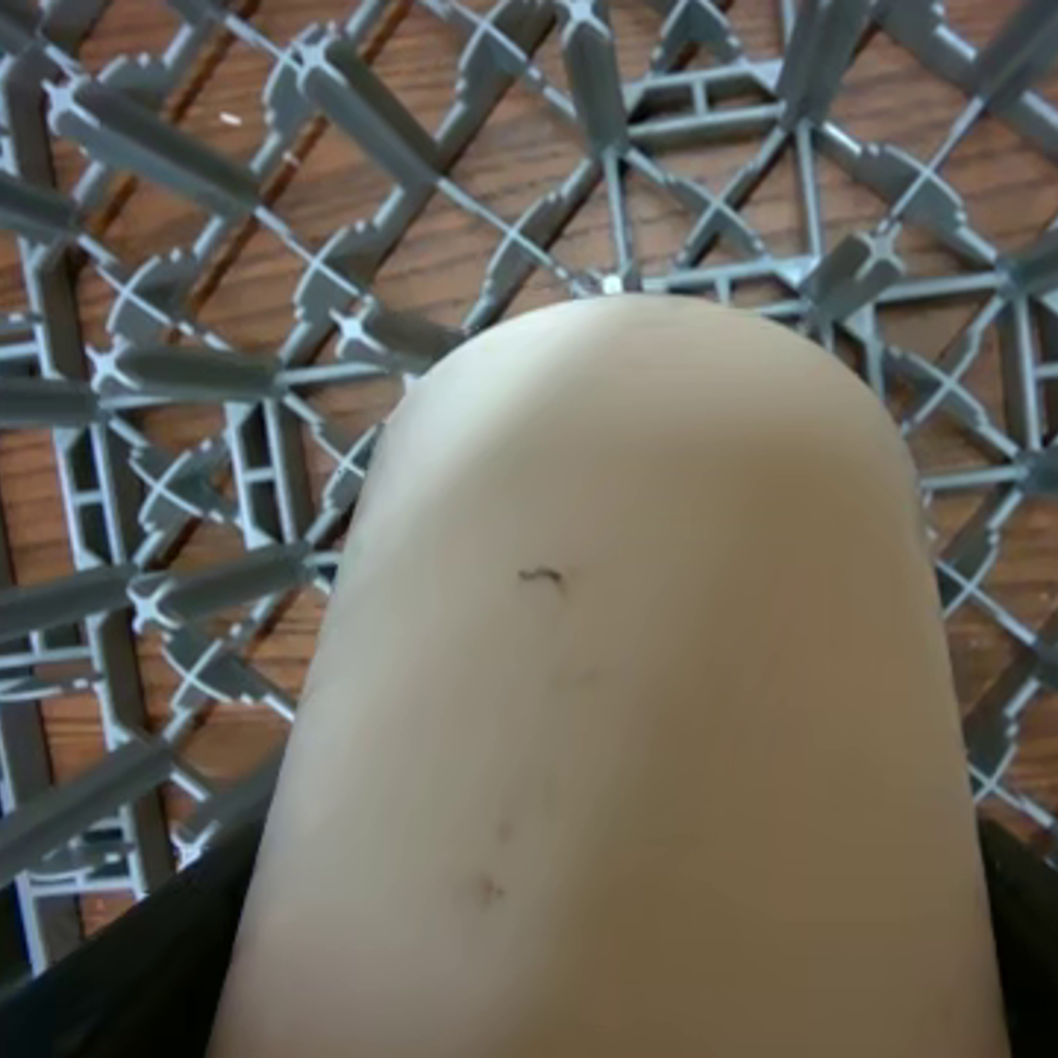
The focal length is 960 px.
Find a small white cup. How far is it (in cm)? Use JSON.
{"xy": [636, 677], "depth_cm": 7.2}
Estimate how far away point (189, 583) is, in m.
0.202
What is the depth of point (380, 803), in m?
0.070
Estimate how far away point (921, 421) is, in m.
0.255
